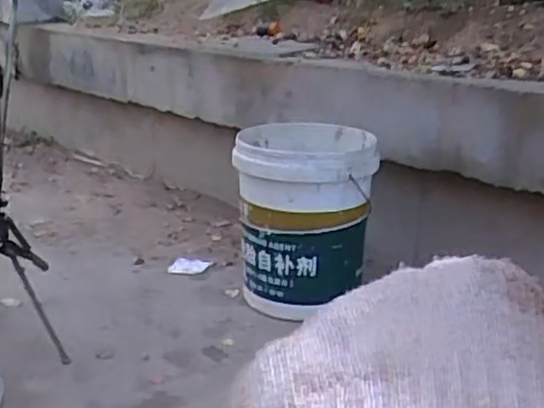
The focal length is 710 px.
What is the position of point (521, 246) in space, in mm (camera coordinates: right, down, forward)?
(515, 87, 1455)

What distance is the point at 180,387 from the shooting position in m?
1.233

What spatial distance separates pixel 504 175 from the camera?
1.387 metres

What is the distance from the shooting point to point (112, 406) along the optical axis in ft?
3.915

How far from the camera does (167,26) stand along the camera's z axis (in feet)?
7.994

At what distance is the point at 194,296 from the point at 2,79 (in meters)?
0.575

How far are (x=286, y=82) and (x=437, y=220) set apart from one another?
50.4 centimetres

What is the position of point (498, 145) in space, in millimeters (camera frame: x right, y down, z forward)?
(440, -114, 1373)

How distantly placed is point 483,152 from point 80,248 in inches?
39.07

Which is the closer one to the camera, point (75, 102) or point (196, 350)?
point (196, 350)

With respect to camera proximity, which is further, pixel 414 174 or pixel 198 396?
pixel 414 174

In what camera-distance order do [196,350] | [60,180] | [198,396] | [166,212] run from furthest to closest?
[60,180] > [166,212] > [196,350] > [198,396]

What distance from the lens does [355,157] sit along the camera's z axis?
4.477 feet

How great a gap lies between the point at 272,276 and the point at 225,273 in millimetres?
246

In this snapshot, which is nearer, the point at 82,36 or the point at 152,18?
the point at 82,36

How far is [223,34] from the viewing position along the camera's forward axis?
7.868 ft

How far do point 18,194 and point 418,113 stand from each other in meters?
1.226

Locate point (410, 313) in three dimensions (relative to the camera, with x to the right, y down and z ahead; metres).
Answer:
(0.037, 0.029, 0.191)

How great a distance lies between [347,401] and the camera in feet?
0.557

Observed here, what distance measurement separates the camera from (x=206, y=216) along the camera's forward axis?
199.8 centimetres

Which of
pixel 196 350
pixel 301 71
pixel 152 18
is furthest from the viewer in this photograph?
pixel 152 18

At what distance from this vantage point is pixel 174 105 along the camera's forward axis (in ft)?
6.760

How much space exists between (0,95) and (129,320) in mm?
498
